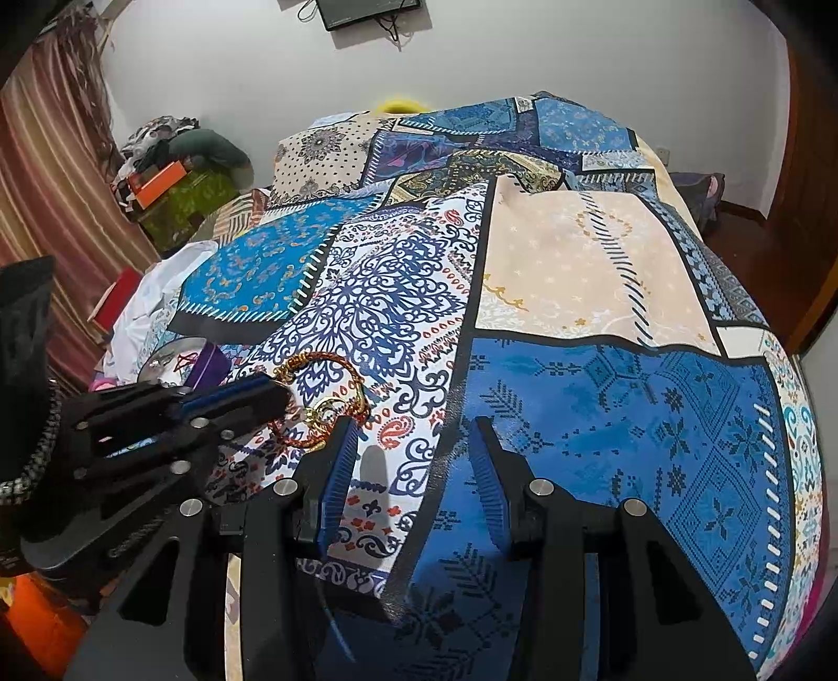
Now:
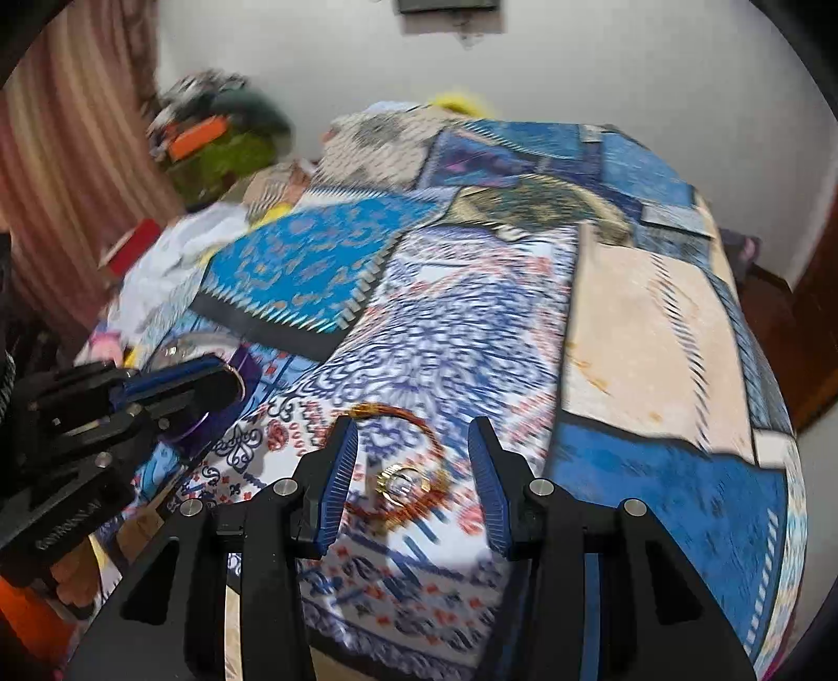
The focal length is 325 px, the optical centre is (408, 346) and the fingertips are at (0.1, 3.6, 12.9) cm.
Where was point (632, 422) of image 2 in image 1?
[552, 329]
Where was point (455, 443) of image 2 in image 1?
[371, 372]
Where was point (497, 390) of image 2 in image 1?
[409, 322]
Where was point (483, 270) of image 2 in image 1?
[397, 232]
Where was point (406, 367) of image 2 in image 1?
[330, 320]
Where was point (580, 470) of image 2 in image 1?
[492, 375]
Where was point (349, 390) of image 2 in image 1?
[286, 349]
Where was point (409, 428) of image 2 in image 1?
[332, 366]
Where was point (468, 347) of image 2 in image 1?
[381, 293]
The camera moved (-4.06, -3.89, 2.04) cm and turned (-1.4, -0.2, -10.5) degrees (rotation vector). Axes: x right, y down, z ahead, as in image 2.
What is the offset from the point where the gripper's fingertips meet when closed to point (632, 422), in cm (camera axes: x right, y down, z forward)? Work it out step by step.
Same point in image 1: (552, 329)
Lens distortion: too large to triangulate
Estimated depth ≈ 13.7 cm
Right of the camera ≈ 11.8 cm
Down from the camera ≈ 4.0 cm
Offset = (right, down, depth) − fingertips = (11.8, 4.0, 13.7) − (0.1, 3.6, 12.9) = (11.7, 0.4, 0.8) cm
Between the fingers? no
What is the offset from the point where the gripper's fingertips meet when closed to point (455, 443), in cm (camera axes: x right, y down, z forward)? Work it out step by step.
Same point in image 1: (371, 372)
Lens distortion: small
Without the rotation = (371, 372) rotated by (1.4, 0.2, 10.5) degrees = (369, 357)
Shift in x = 369 − 455 = -86 px
Pixels from centre = 369 − 408 = -39 px
Depth = (focal length × move right − pixels from centre × move ahead) ÷ shift = (325 × (-4.06) − (-39) × 2.04) ÷ (-86) = (-1319.5 − (-79.56)) ÷ (-86) = -1239.94 ÷ (-86) = 14.4 cm
Right of the camera ≈ 2.2 cm
Down from the camera ≈ 4.5 cm
Offset = (right, down, depth) − fingertips = (2.2, 4.5, 14.4) − (0.1, 3.6, 12.9) = (2.1, 0.9, 1.5) cm
Between the fingers? maybe
